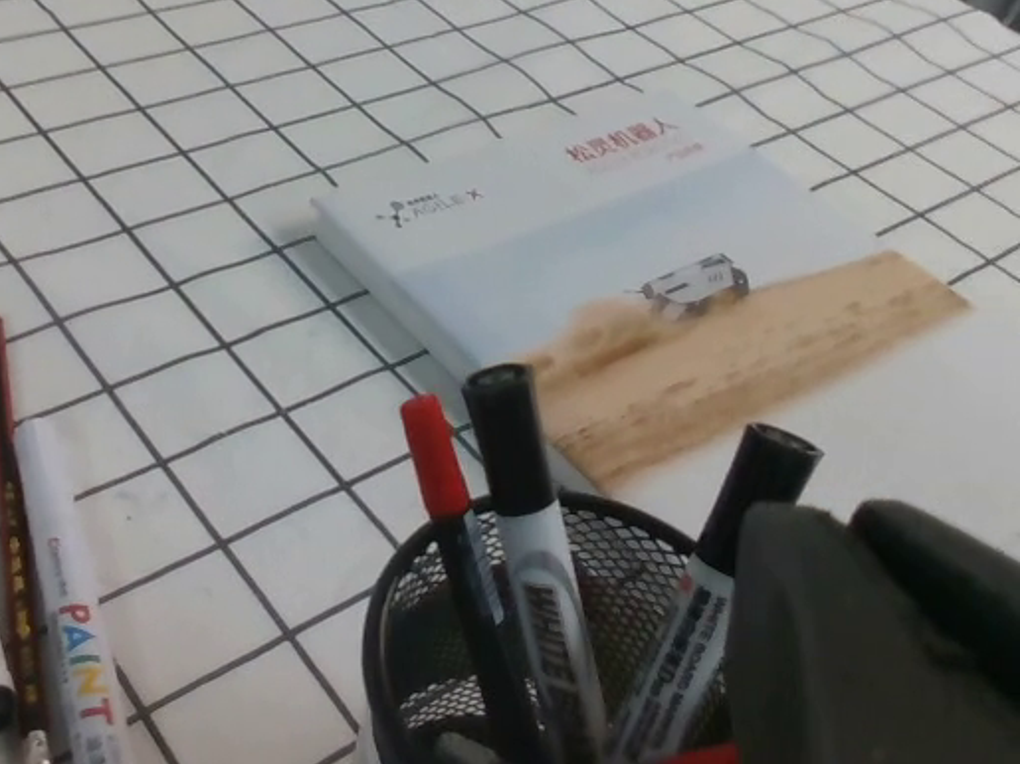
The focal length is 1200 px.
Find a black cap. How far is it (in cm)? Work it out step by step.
Location: (498, 392)
Endpoints: (493, 368), (523, 515)
Size in pixels = sqrt((523 - 493)**2 + (515 - 368)**2) = 150 px
Real size ~ 3.3 cm
Depth = focal length * real size / size in pixels = 1200 * 3.3 / 150 = 26.4 cm
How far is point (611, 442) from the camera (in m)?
0.406
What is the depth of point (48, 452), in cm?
38.1
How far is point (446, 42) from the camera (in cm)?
64.0
